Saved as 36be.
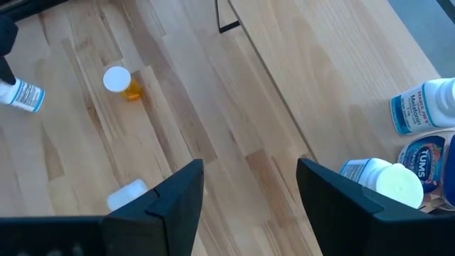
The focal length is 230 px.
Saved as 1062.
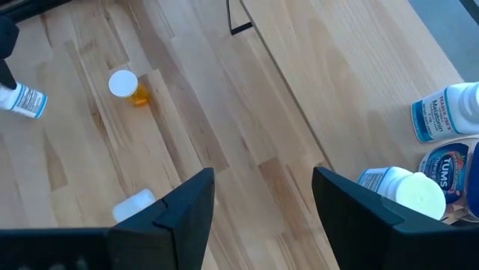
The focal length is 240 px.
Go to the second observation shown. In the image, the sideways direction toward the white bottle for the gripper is right.
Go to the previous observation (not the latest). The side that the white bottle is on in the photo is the right.
